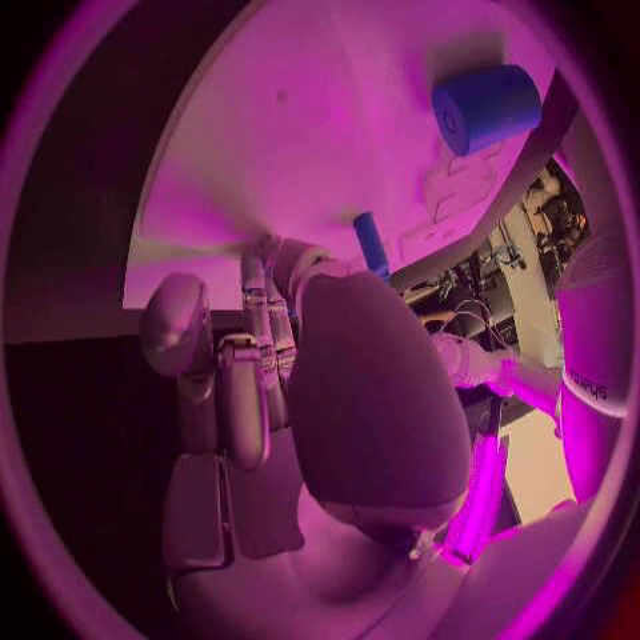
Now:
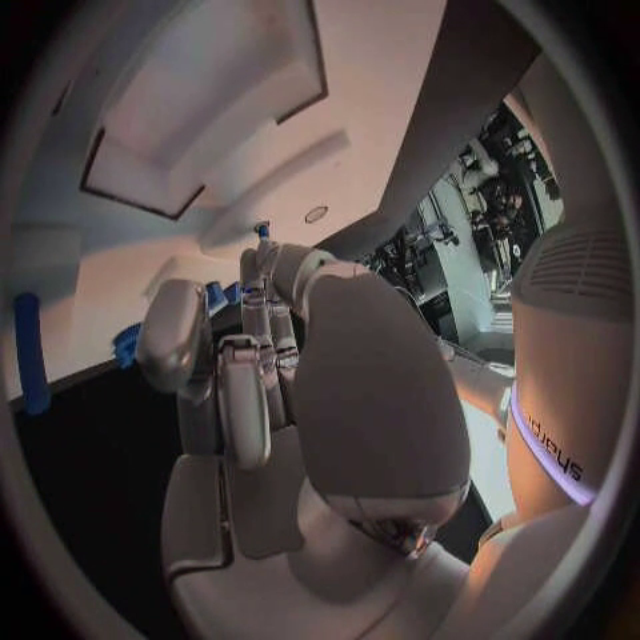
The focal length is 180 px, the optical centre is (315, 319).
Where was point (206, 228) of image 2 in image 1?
[411, 231]
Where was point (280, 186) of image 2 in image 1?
[447, 220]
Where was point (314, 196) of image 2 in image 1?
[451, 226]
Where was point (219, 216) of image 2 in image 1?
[420, 227]
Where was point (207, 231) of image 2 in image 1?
[411, 233]
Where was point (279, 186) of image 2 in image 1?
[447, 220]
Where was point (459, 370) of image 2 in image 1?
[523, 375]
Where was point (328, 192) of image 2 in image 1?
[456, 224]
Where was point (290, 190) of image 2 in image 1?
[448, 222]
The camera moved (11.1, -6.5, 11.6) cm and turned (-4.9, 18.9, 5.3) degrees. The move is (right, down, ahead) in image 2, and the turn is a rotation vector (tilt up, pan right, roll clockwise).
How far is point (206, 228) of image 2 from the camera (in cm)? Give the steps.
Match in image 1: (411, 231)
Lens distortion: too large to triangulate
Estimated depth ≈ 9.5 cm
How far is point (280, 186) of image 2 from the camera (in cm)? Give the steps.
Match in image 1: (447, 220)
Lens distortion: too large to triangulate
Estimated depth ≈ 9.2 cm
